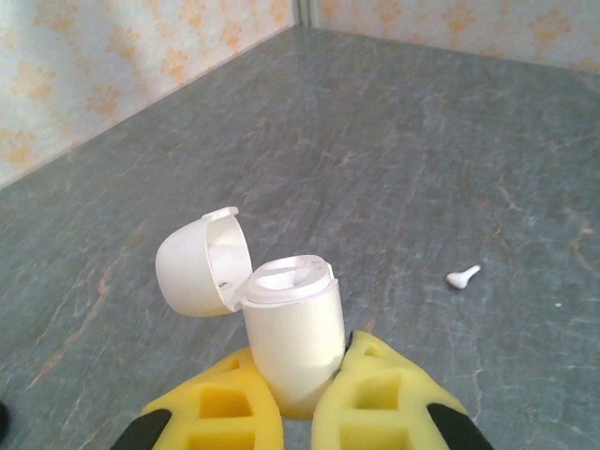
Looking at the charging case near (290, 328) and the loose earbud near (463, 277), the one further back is the loose earbud.
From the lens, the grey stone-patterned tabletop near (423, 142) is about eighteen inches away.
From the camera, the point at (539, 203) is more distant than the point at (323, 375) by twelve inches.
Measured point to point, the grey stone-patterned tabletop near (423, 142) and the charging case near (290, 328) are eighteen inches apart.
